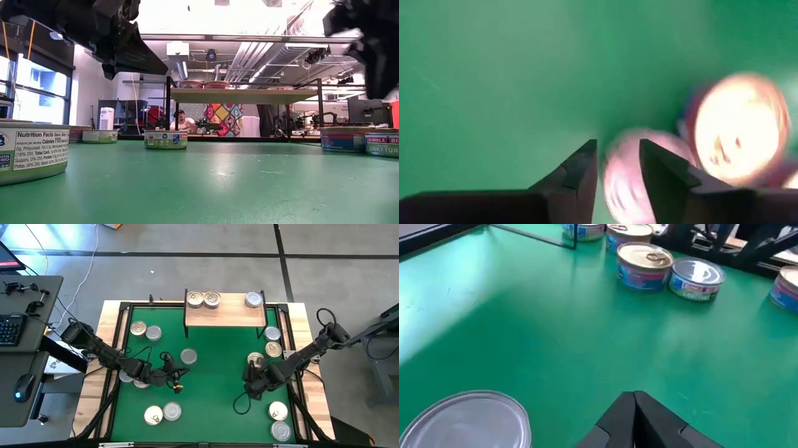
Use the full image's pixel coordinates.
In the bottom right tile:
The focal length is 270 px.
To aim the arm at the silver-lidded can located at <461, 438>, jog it 11.3cm to the left and 5.9cm down.
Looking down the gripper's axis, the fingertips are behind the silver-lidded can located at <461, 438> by 5.5cm.
